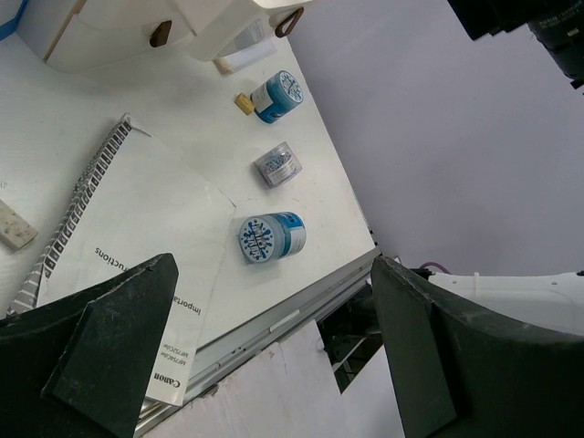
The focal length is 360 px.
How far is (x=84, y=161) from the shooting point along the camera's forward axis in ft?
1.18

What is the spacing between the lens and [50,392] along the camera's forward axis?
72 millimetres

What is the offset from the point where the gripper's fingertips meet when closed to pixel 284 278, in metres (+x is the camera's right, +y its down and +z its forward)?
(0.004, 0.066, 0.383)

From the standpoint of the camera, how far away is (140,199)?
375 mm

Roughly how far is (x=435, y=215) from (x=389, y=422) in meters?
0.43

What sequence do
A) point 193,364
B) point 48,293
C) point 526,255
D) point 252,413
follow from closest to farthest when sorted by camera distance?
point 48,293 < point 193,364 < point 252,413 < point 526,255

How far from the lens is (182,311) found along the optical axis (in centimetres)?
38.0

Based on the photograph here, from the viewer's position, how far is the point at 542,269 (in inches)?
27.84

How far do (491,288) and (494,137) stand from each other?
14.65 inches

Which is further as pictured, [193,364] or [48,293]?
[193,364]

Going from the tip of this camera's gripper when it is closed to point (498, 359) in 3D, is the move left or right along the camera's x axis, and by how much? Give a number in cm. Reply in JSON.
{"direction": "right", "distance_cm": 4.2}

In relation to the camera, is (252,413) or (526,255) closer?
(252,413)

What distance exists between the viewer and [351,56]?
0.83 meters

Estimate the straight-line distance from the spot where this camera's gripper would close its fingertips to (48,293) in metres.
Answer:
0.21

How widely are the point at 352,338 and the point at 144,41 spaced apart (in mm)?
531

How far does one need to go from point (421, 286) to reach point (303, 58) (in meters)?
0.91

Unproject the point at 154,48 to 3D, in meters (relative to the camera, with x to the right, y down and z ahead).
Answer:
(-0.181, -0.240, 0.492)

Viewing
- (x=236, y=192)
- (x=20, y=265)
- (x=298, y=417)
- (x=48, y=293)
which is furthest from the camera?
(x=236, y=192)

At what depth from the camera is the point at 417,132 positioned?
2.583ft

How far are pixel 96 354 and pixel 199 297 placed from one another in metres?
0.32

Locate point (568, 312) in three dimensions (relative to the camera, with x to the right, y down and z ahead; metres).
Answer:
(0.352, 0.112, 0.439)

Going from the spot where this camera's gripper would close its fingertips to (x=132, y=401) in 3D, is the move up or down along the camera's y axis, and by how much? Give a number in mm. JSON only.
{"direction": "down", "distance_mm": 39}

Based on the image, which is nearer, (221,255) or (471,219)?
(221,255)

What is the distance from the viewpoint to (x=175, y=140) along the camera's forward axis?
0.46m

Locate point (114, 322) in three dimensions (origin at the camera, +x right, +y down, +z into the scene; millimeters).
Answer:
(-47, 28, 99)

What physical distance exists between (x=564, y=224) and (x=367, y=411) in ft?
1.68

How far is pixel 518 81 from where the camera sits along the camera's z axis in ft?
2.21
